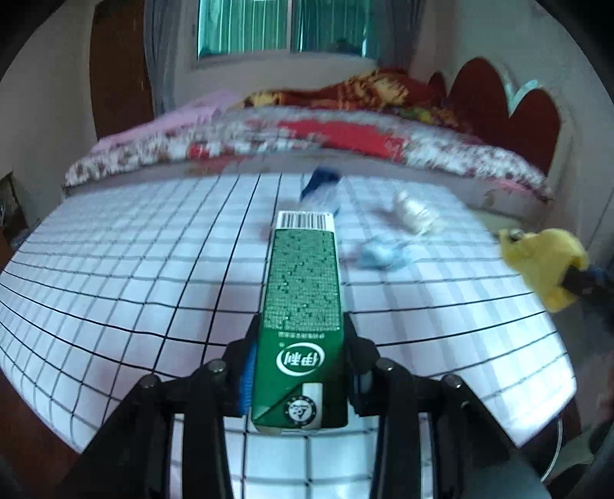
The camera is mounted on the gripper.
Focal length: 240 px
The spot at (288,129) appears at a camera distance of 51 centimeters.
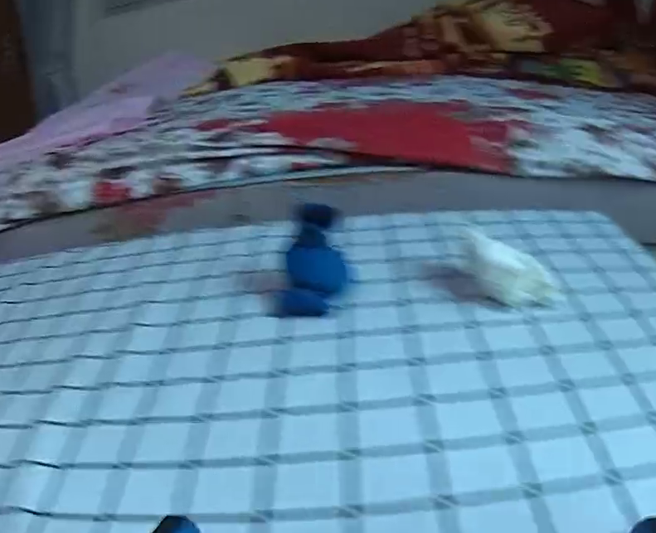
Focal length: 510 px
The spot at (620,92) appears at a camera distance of 117 centimeters.
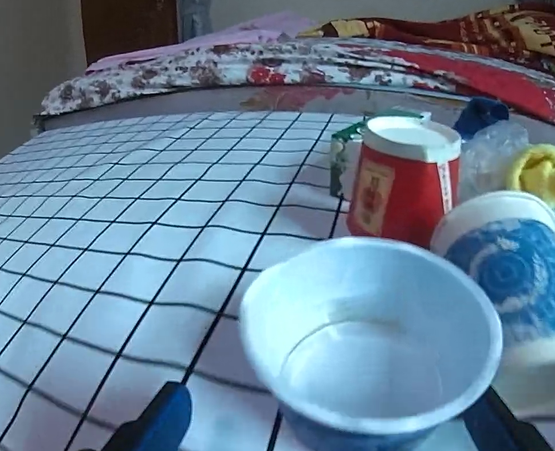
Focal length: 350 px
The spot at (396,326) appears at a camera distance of 14 centimeters.
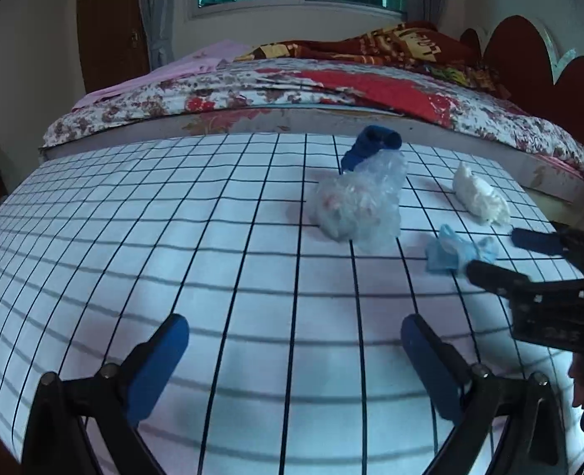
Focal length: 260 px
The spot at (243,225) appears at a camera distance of 24 centimeters.
